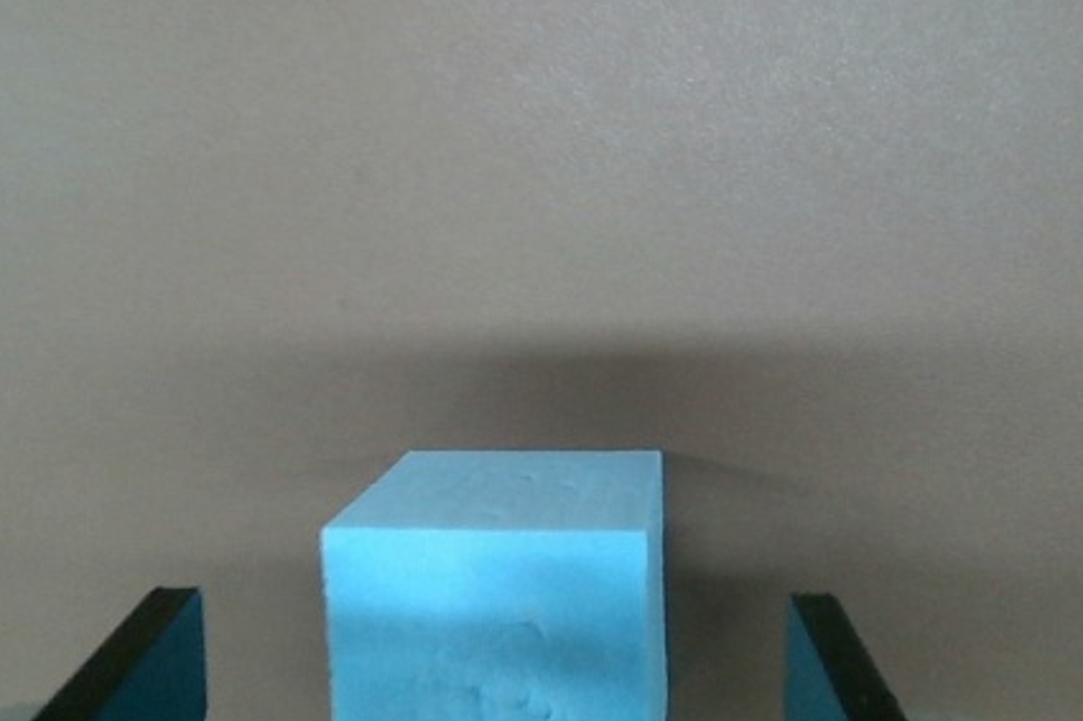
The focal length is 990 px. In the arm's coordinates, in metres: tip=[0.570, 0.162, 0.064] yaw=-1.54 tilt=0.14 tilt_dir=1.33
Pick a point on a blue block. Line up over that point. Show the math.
Blue block: pixel (495, 650)
Spot straight below the gripper: (498, 613)
Offset right in the picture ≈ 0.000 m
Offset up in the picture ≈ -0.005 m
Picture right, in the arm's axes = (cos(yaw), sin(yaw)) = (cos(-1.54), sin(-1.54)) = (0.031, -1.000)
Picture up, in the arm's axes = (-sin(yaw), cos(yaw)) = (1.000, 0.031)
Move = offset right × picture right + offset up × picture up = 0.000 × (0.031, -1.000) + (-0.005) × (1.000, 0.031) = (-0.005, 0.000) m
New position = tip + move = (0.570, 0.162) + (-0.005, 0.000) = (0.565, 0.162) m
Distance to move = √((-0.005)² + 0.000²) = 0.005 m
Lined up before the move (within 0.02 m)? 0.005 < 0.02, so yes
